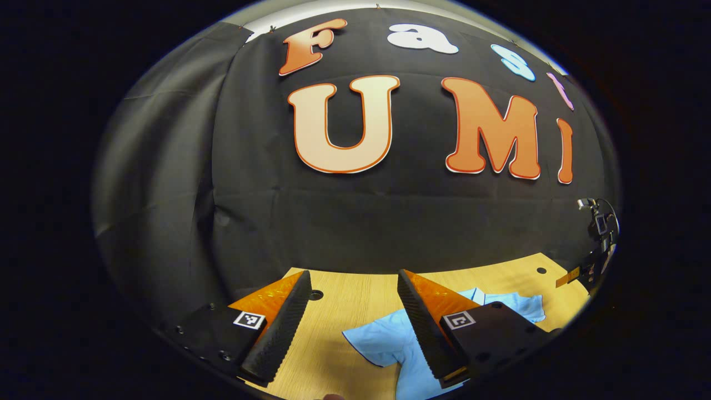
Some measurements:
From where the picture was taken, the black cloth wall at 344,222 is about 54.2 cm away.
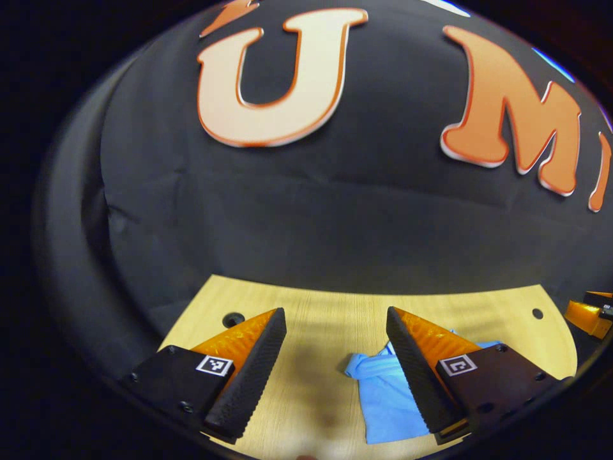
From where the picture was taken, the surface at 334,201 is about 33.8 cm away.
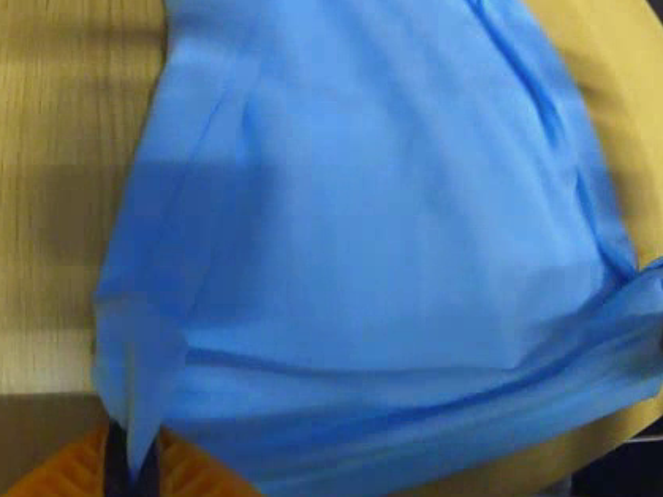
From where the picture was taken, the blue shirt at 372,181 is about 19.0 cm away.
